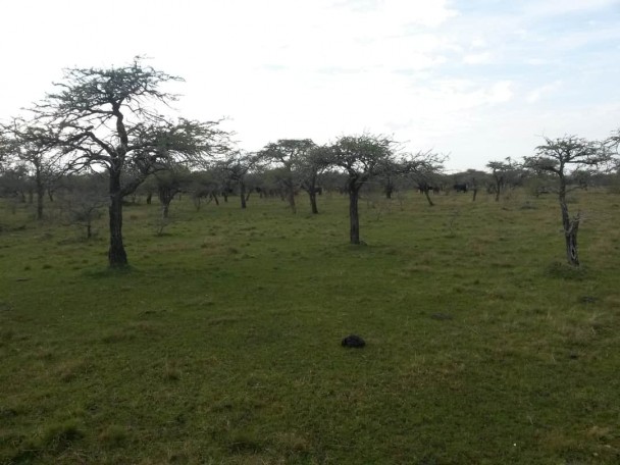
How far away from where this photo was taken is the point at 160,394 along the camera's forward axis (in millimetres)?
7973

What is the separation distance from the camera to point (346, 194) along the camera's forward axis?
77500 millimetres

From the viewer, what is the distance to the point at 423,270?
17.5 metres

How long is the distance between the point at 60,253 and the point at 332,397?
66.1 ft

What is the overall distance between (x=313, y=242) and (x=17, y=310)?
14.8 meters

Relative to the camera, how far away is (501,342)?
1020 centimetres

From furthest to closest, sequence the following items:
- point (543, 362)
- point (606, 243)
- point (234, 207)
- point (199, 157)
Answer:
point (234, 207) > point (606, 243) > point (199, 157) > point (543, 362)

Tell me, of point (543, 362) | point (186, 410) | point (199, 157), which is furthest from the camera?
point (199, 157)

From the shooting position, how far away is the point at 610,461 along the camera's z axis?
5.96 meters

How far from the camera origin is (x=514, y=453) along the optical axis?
6211 millimetres

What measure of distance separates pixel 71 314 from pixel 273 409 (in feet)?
26.2

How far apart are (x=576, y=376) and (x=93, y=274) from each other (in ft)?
51.5

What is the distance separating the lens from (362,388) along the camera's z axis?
8133mm

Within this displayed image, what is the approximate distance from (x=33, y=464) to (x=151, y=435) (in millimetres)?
1465

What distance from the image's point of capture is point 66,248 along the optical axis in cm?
2503

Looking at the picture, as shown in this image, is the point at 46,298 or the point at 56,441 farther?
the point at 46,298

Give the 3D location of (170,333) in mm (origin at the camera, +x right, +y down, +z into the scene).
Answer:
(-3269, 2383, 11047)

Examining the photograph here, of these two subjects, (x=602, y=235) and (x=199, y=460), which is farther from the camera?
(x=602, y=235)

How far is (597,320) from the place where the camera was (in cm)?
1121

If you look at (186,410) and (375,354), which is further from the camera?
(375,354)

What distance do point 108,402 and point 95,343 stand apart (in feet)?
10.3

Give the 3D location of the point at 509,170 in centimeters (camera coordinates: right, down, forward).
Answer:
(2307, -714, 5444)

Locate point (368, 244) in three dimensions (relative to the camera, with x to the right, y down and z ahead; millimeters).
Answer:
(3033, 607, 24328)
